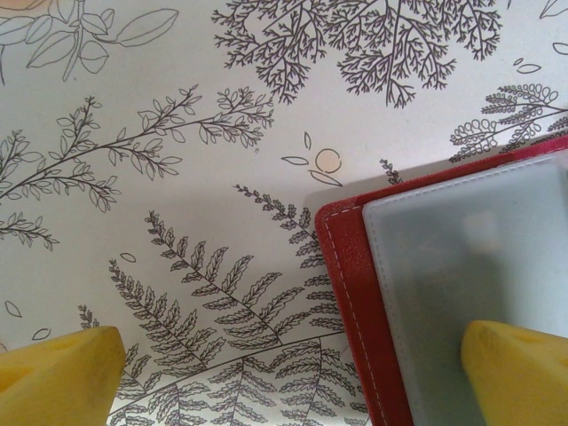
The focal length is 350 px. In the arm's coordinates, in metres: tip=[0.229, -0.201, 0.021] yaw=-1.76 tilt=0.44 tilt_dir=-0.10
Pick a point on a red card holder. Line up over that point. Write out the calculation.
Red card holder: pixel (340, 226)
Where the gripper would land: (294, 326)
Gap right in the picture ≈ 0.014 m
Gap up in the picture ≈ 0.030 m
Picture right, in the arm's axes = (cos(yaw), sin(yaw)) = (cos(-1.76), sin(-1.76)) = (-0.188, -0.982)
Picture up, in the arm's axes = (-sin(yaw), cos(yaw)) = (0.982, -0.188)
Move = gap right × picture right + gap up × picture up = 0.014 × (-0.188, -0.982) + 0.030 × (0.982, -0.188) = (0.027, -0.019) m
Goal = tip + move = (0.229, -0.201) + (0.027, -0.019) = (0.256, -0.220) m
Distance to move = √(0.027² + (-0.019)²) = 0.033 m
Lined up before moving (within 0.02 m)? 0.033 ≥ 0.02, so no
